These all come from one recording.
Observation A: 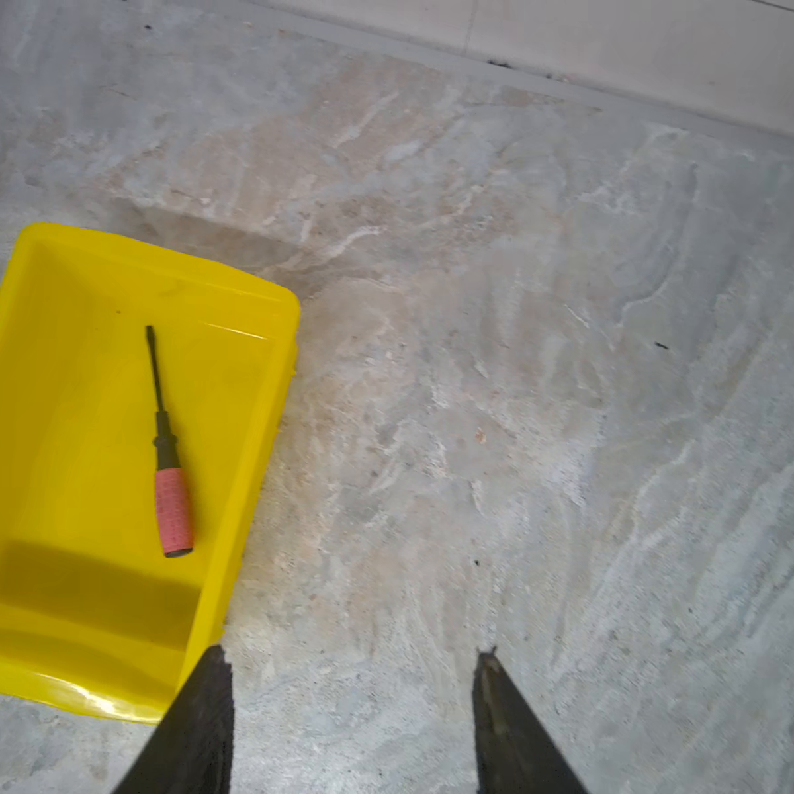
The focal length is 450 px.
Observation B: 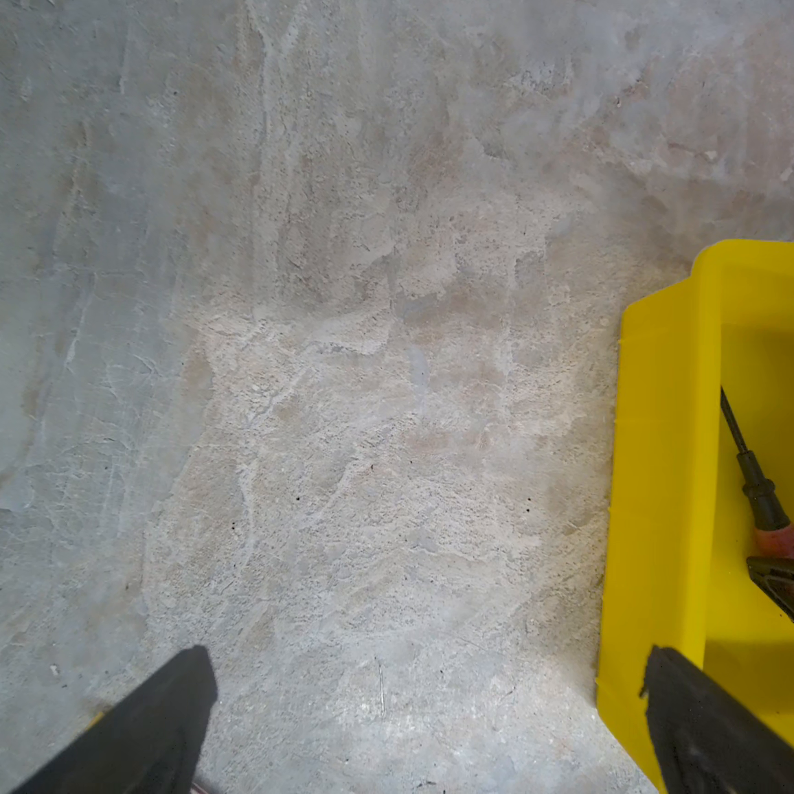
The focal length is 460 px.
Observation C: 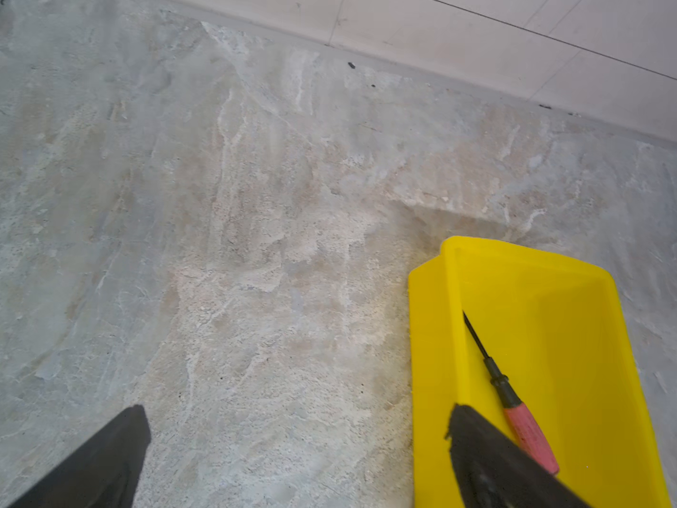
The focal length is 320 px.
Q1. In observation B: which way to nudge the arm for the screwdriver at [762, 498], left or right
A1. Right.

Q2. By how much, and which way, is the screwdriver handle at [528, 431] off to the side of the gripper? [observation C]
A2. Right: 212 mm.

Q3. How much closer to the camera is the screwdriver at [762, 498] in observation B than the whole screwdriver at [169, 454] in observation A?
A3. 50 mm.

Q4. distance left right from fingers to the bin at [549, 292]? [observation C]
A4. Right: 269 mm.

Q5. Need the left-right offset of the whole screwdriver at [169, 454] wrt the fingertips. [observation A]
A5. Left: 146 mm.

